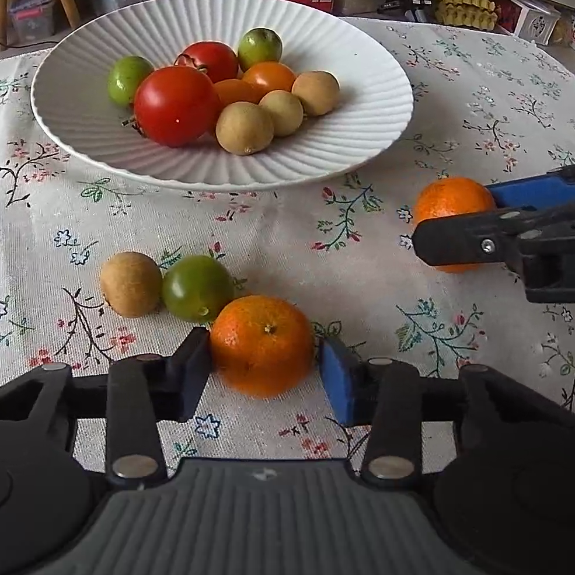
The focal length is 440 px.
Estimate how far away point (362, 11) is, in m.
1.20
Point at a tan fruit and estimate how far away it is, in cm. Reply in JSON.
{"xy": [129, 276], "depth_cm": 15.5}
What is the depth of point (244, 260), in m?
0.19
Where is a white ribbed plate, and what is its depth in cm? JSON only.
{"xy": [74, 110], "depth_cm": 19.6}
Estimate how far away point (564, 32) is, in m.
1.42
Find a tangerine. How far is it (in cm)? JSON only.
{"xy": [259, 340], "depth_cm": 13.5}
